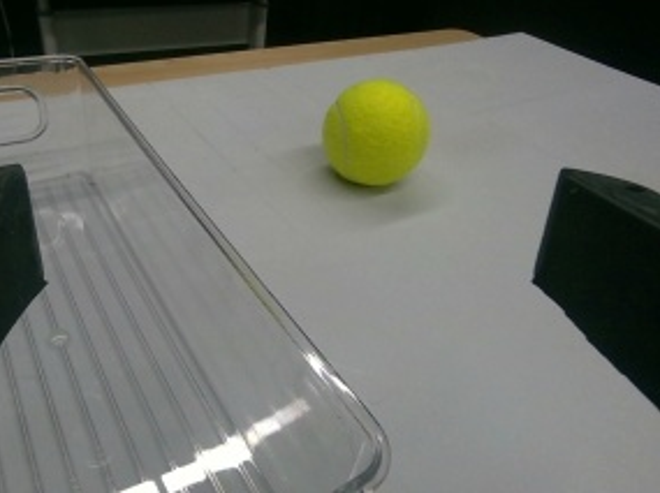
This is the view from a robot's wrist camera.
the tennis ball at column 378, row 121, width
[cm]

About 6.5 centimetres.

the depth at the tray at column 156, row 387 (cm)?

About 19.8 centimetres.

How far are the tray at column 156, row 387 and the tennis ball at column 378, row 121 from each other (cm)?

Estimated: 19.1 centimetres.

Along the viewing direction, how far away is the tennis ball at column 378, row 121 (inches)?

It's roughly 11.6 inches from the lens.

